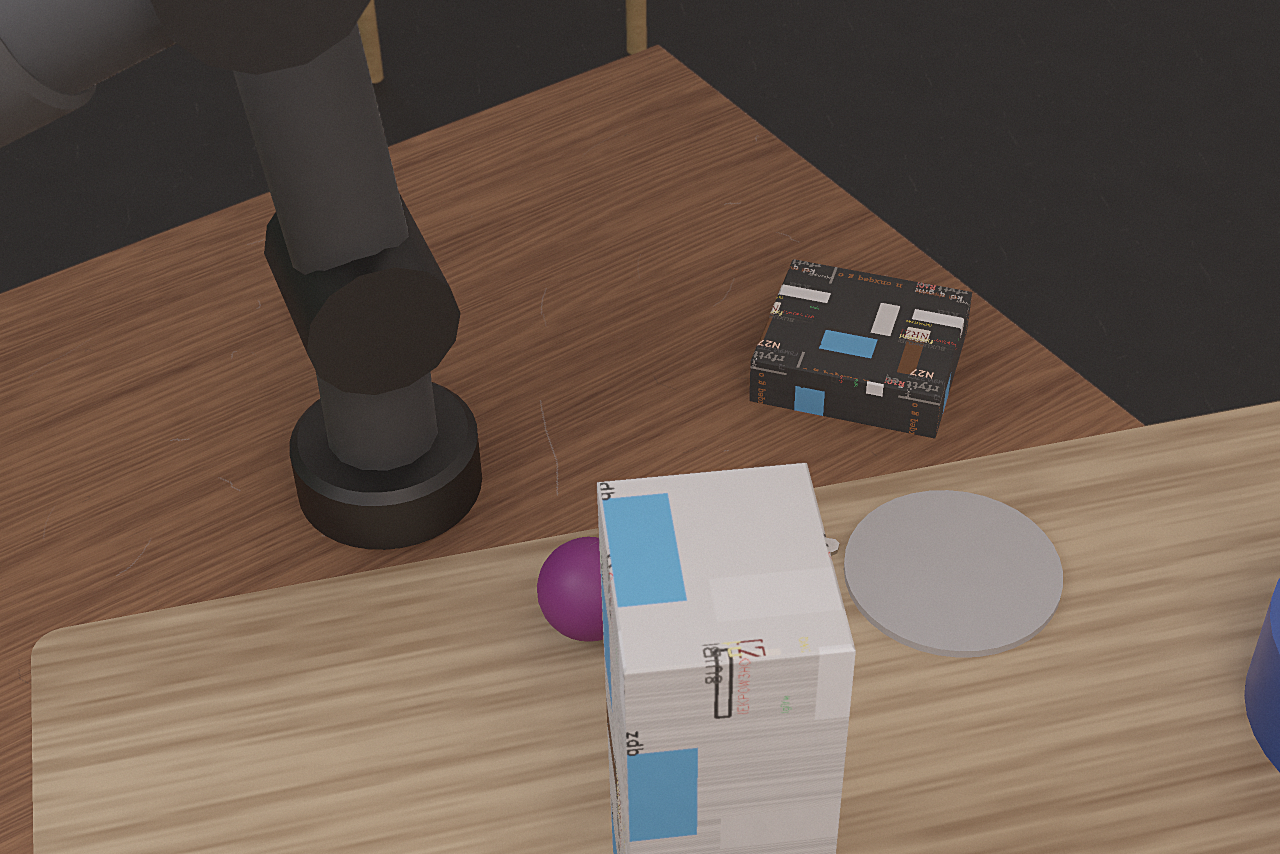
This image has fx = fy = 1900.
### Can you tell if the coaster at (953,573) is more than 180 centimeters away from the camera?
no

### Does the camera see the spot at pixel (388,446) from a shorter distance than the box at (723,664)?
no

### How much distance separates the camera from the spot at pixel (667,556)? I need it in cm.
55.4 centimeters

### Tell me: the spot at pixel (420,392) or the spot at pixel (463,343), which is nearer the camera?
the spot at pixel (420,392)

